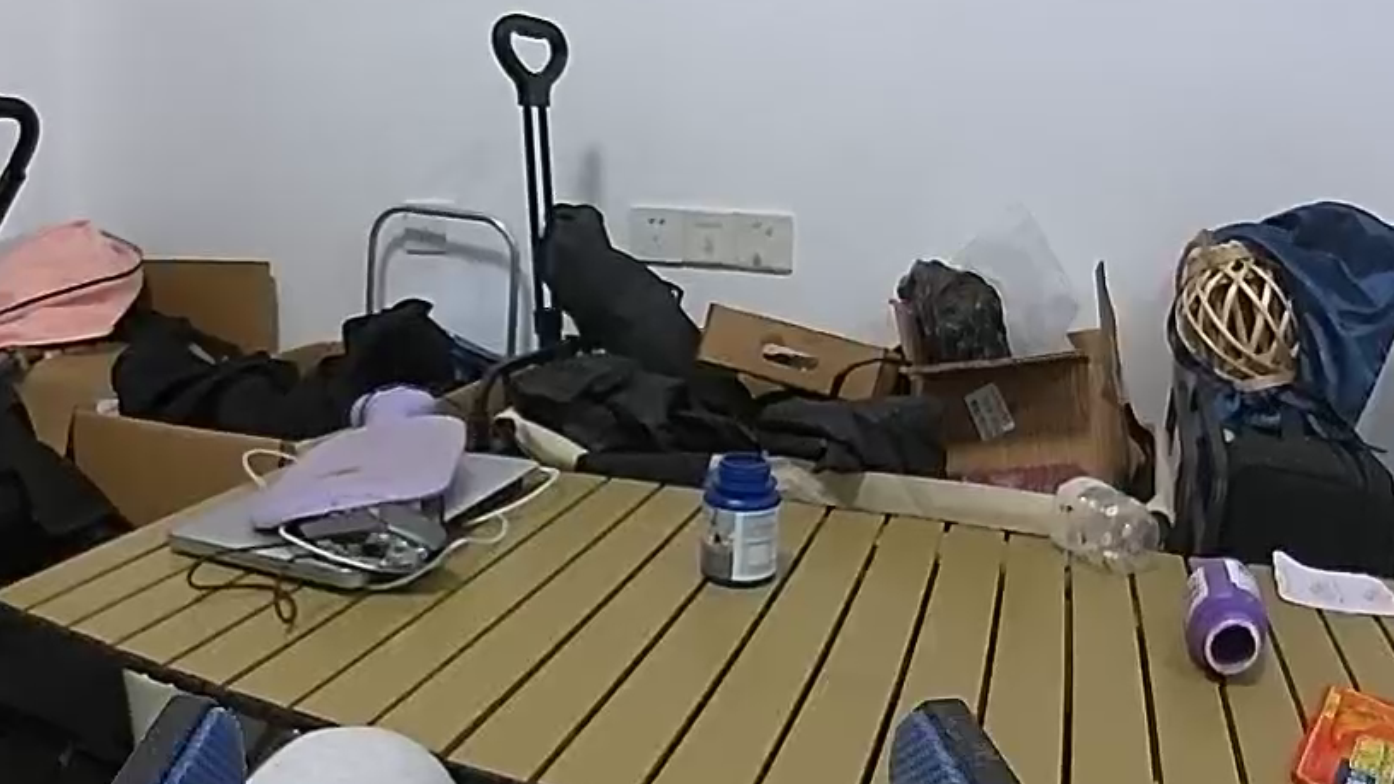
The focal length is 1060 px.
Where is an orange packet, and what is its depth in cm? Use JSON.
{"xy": [1376, 743], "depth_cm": 52.2}
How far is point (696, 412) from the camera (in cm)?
119.7
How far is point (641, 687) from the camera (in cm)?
67.8
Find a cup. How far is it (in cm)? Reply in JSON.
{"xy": [1224, 614], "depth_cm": 63.2}
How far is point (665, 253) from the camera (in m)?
1.586
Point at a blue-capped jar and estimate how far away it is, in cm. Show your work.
Pixel: (735, 521)
Opposite edges: (740, 453), (740, 588)
Size in the image = 588 - 453 = 135 px
True size ~ 10.6 cm
Depth = focal length * true size / size in the image = 1060 * 10.6 / 135 = 83.2 cm
